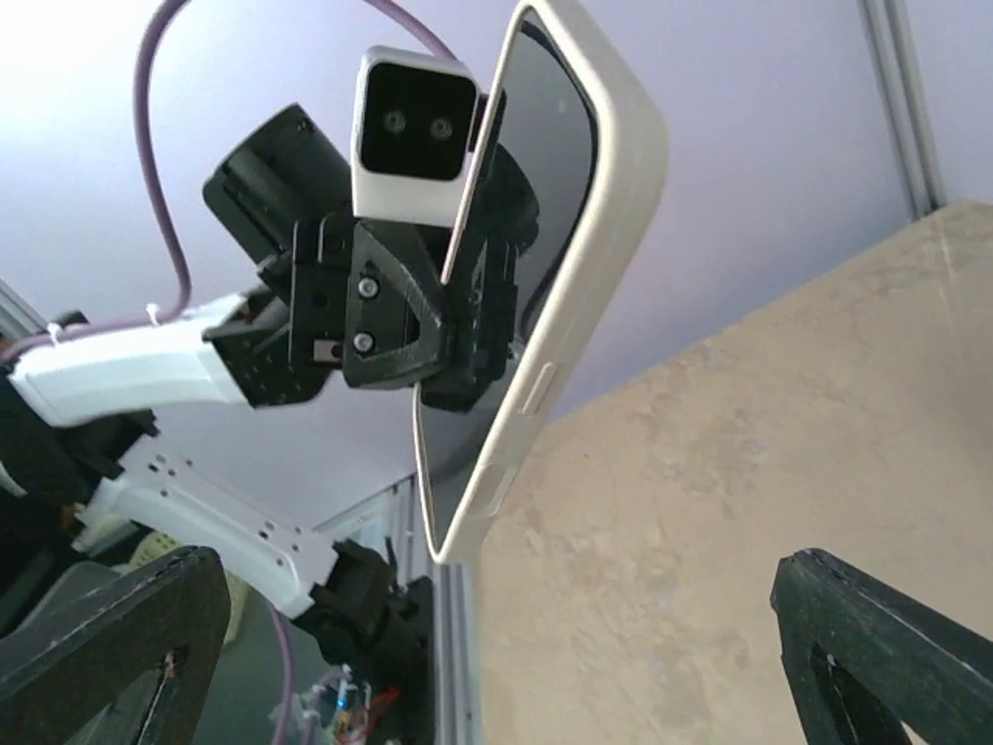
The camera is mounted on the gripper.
Input: I'm teleoperating. How do I nudge the gripper in its own frame to get to the cased phone at (582, 264)?
Output: right: 1.3 cm / up: 4.3 cm / forward: 2.9 cm
